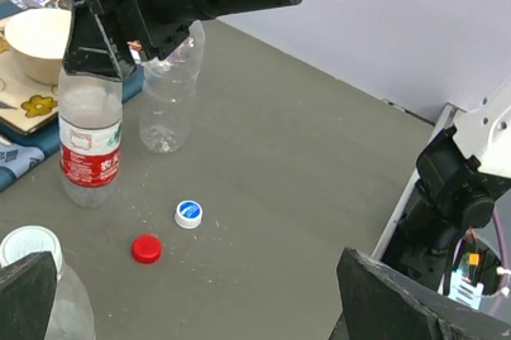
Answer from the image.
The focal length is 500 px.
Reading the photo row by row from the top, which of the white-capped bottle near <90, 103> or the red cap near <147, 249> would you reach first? the white-capped bottle
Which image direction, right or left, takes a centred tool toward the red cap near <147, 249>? left
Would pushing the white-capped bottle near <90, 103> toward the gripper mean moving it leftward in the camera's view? no
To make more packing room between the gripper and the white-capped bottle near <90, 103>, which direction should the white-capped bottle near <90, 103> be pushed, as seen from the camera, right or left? left
